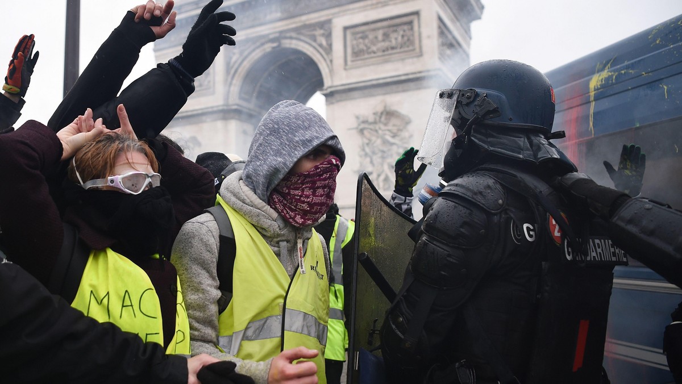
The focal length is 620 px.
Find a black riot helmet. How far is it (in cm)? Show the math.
Location: (493, 119)
Opposite edges: (425, 136), (553, 104)
Apparent span = √((553 - 425)² + (136 - 104)²) = 132 px
Real span ≈ 35.3 cm
Depth = focal length · real span / apparent span = 620 · 35.3 / 132 = 165.8 cm
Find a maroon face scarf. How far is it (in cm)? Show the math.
Location: (306, 193)
Opposite edges: (280, 214), (340, 164)
Apparent span = √((340 - 280)² + (214 - 164)²) = 78 px
Real span ≈ 18.6 cm
Depth = focal length · real span / apparent span = 620 · 18.6 / 78 = 147.8 cm
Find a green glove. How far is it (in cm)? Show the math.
Location: (628, 170)
Opposite edges: (624, 192), (633, 144)
Apparent span = √((633 - 624)² + (192 - 144)²) = 49 px
Real span ≈ 15.9 cm
Depth = focal length · real span / apparent span = 620 · 15.9 / 49 = 201.2 cm
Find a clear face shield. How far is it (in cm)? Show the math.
Location: (439, 129)
Opposite edges: (429, 166), (449, 89)
Apparent span = √((449 - 429)² + (166 - 89)²) = 80 px
Real span ≈ 23.2 cm
Depth = focal length · real span / apparent span = 620 · 23.2 / 80 = 179.8 cm
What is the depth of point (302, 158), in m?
1.497
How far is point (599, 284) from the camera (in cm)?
147.4
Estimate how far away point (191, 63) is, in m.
1.475
